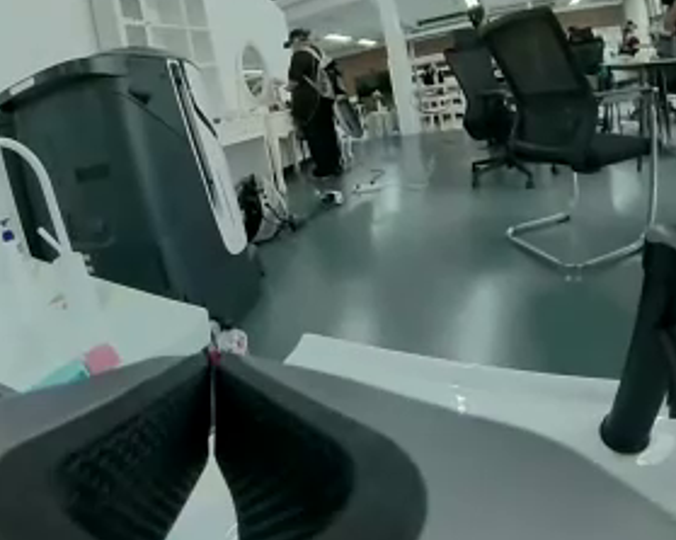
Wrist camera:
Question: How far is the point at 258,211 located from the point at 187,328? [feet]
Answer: 5.2

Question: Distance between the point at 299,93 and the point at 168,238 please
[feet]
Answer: 8.6

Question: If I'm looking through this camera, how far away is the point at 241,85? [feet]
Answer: 9.5

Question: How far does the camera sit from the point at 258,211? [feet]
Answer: 6.6

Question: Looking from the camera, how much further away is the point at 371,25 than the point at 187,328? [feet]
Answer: 16.5

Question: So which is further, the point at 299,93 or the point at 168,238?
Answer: point at 299,93

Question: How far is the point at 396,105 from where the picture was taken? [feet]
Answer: 16.7

